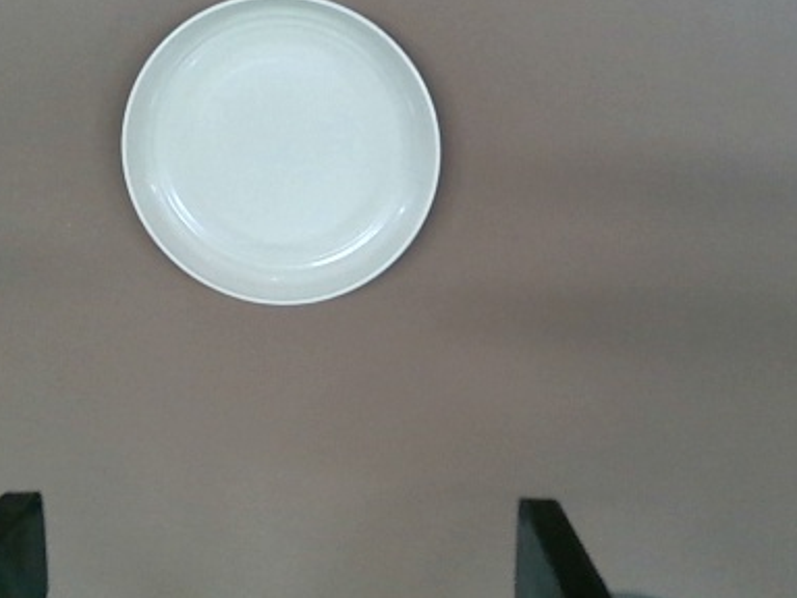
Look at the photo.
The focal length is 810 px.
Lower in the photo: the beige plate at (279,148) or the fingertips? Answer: the fingertips
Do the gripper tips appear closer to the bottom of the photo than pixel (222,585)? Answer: no
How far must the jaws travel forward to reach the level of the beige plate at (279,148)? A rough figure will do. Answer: approx. 37 centimetres
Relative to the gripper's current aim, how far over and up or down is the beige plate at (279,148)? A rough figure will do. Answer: 3 centimetres to the left, then 7 centimetres up
